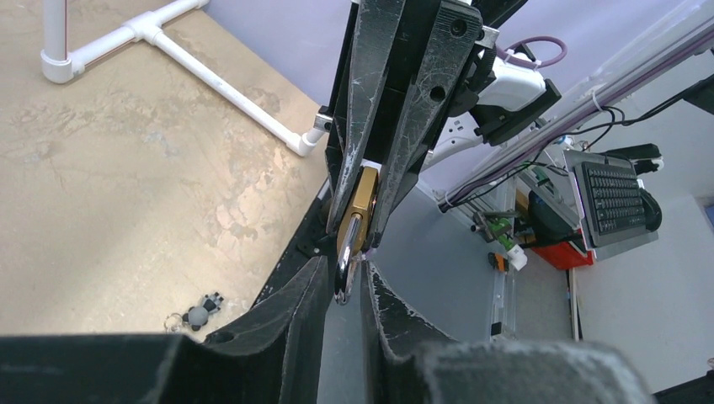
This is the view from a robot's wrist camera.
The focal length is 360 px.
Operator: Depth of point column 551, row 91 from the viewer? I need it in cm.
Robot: 47.8cm.
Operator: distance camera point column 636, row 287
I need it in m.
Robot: 2.493m.
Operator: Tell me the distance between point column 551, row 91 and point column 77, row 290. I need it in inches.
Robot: 25.8in.
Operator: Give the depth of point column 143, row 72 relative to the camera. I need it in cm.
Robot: 63.3cm.
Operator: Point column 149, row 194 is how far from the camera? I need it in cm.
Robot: 54.4cm.
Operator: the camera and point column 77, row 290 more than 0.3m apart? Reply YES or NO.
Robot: YES.
